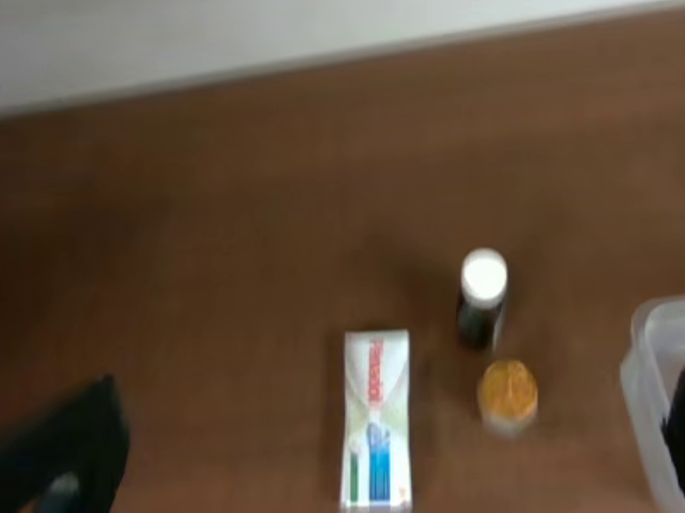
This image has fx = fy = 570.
The dark bottle is located 288 mm from the end effector's fingertips.
